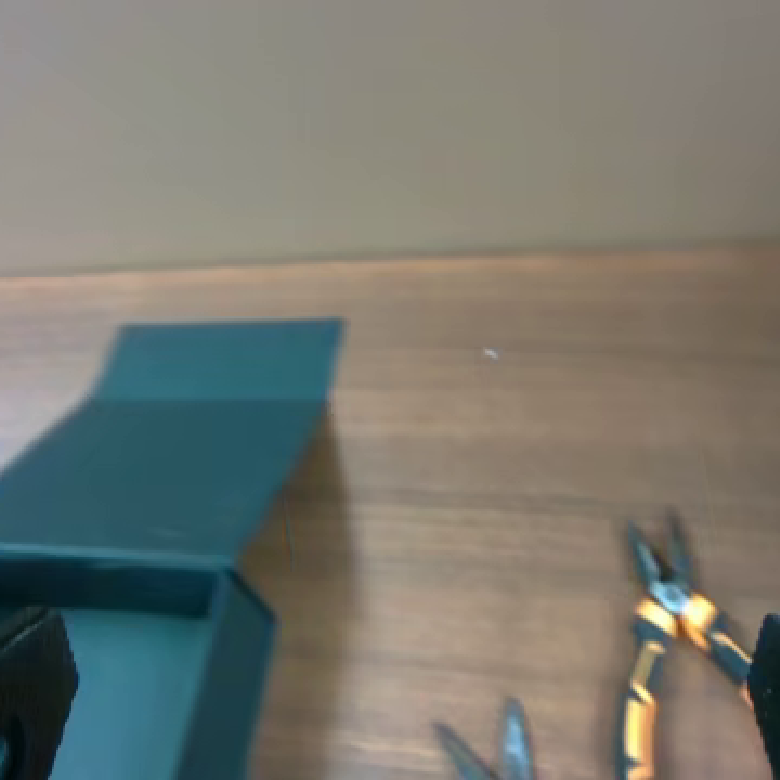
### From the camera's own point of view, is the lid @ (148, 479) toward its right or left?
Left.

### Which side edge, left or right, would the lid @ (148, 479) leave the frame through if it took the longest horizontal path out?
Right.

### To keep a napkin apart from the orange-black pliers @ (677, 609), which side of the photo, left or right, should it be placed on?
Left.

